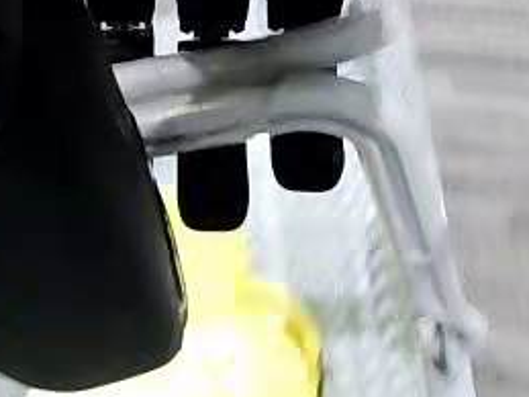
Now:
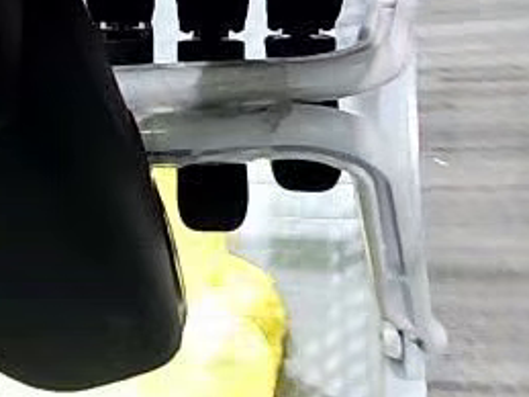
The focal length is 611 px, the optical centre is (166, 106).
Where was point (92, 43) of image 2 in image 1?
on the gripper
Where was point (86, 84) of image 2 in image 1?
on the gripper
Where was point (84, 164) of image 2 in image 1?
on the gripper
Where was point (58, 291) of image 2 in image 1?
on the gripper
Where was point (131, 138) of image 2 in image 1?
on the gripper
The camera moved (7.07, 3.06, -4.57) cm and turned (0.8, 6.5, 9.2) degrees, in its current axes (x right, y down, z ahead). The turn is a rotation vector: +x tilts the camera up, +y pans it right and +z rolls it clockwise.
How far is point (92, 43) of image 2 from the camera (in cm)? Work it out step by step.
In image 1: it moves with the camera, so can't triangulate
Depth by eye ≈ 6.7 cm
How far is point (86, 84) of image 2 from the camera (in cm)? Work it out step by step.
In image 1: it moves with the camera, so can't triangulate
Depth by eye ≈ 6.4 cm
